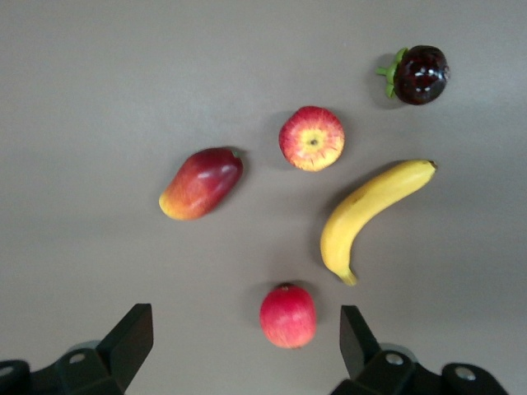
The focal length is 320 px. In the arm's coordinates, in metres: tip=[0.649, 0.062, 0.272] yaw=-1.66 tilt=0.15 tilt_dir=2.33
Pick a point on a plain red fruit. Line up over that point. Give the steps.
Plain red fruit: pixel (289, 315)
Where the gripper would land: (279, 205)
Offset right in the image ≈ 0.015 m
Offset up in the image ≈ -0.130 m
Image right, in the arm's axes = (cos(yaw), sin(yaw)) = (cos(-1.66), sin(-1.66)) = (-0.089, -0.996)
Image up, in the arm's axes = (-sin(yaw), cos(yaw)) = (0.996, -0.089)
Move = offset right × image right + offset up × image up = 0.015 × (-0.089, -0.996) + (-0.130) × (0.996, -0.089) = (-0.131, -0.003) m
Target = tip + move = (0.649, 0.062) + (-0.131, -0.003) = (0.518, 0.059) m
Distance to move = √((-0.131)² + (-0.003)²) = 0.131 m
Already lined up (within 0.02 m)? 0.131 ≥ 0.02, so no
